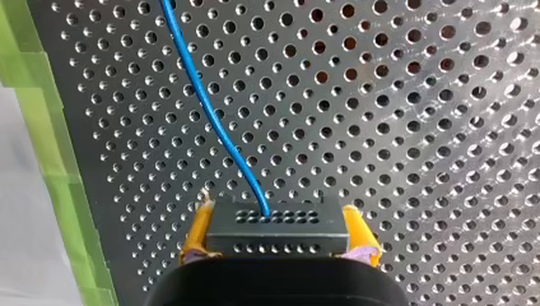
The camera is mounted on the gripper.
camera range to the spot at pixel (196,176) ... 32.3 centimeters
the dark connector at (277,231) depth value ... 10.8 centimeters
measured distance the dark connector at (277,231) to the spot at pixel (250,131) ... 19.3 centimeters
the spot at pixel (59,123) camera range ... 32.6 centimeters
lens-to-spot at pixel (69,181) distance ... 34.9 centimeters
